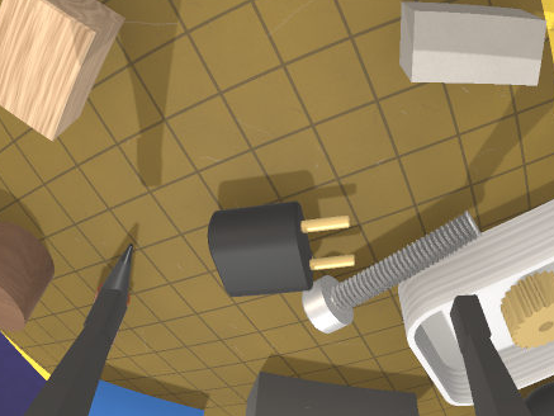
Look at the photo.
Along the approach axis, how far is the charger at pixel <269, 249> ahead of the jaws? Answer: Looks like 1.9 cm.
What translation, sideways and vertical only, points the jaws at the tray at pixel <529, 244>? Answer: Shift it 9.3 cm to the right and 0.5 cm up.
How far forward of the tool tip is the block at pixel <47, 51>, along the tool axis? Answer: 1.7 cm along the approach axis.
